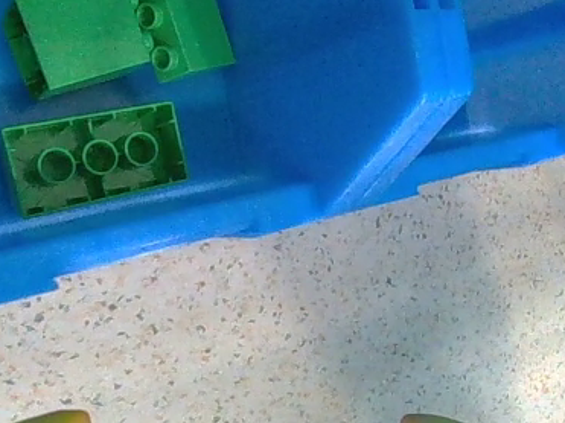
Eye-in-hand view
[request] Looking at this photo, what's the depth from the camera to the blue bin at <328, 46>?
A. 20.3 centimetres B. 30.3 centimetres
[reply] A
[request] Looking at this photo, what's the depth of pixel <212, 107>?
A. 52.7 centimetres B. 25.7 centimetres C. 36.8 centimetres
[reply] B
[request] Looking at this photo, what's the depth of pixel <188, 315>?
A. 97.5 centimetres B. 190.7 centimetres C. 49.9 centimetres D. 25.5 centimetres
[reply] D
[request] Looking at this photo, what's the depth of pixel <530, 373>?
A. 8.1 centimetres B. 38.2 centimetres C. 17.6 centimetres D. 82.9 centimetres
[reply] B
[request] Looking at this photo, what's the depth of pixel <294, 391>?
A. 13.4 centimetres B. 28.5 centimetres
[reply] B
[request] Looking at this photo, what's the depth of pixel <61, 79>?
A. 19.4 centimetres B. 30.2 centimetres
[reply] A
